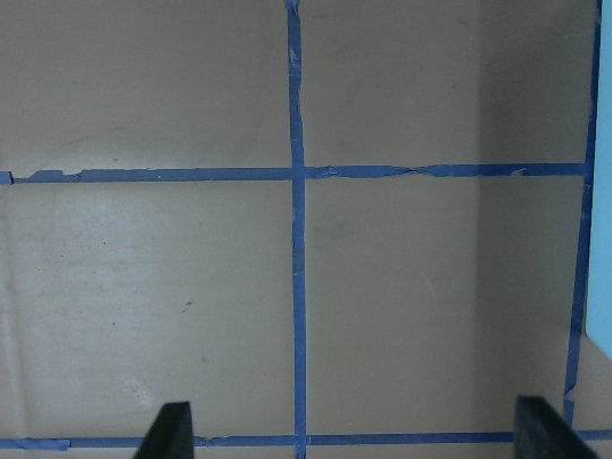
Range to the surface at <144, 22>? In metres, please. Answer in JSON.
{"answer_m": 0.408}

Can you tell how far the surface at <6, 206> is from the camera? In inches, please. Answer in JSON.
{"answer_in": 17.3}

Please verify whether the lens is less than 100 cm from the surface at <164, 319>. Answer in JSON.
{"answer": true}

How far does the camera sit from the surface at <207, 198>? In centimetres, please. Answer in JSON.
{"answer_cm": 43.6}

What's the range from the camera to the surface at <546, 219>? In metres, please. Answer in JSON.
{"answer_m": 0.437}

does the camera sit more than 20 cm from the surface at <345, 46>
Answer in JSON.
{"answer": true}

